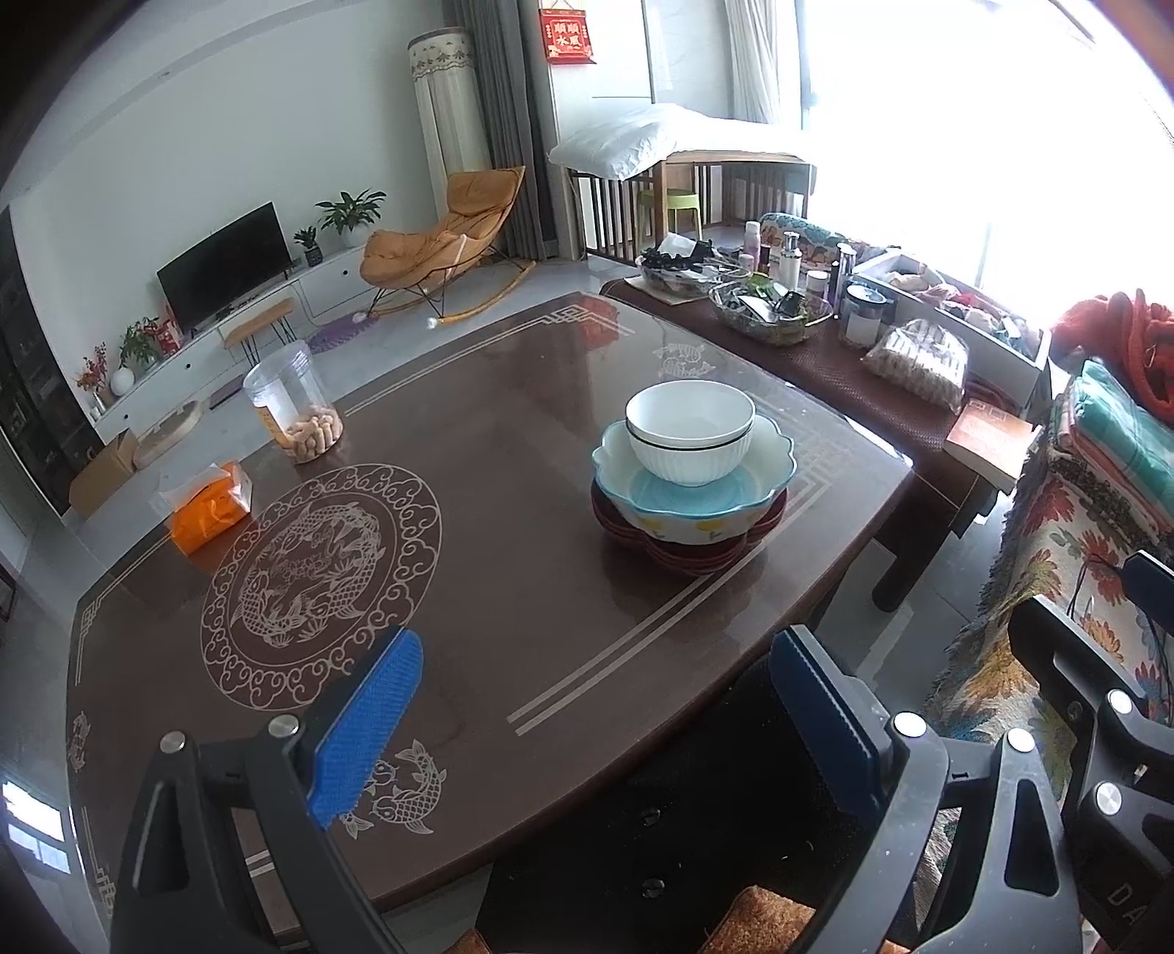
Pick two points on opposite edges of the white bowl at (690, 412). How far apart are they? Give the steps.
Actual size ≈ 11.5 cm
Edges: (625, 413), (753, 413)
Size in pixels = 753 - 625 = 128 px
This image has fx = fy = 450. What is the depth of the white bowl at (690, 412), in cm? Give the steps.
Depth = focal length · actual size / size in pixels = 450 · 11.5 / 128 = 40.4 cm
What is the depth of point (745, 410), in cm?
38.1
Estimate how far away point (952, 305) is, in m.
0.662
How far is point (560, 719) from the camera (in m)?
0.325
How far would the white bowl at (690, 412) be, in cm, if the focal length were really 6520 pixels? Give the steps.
Depth = focal length · actual size / size in pixels = 6520 · 11.5 / 128 = 585.8 cm
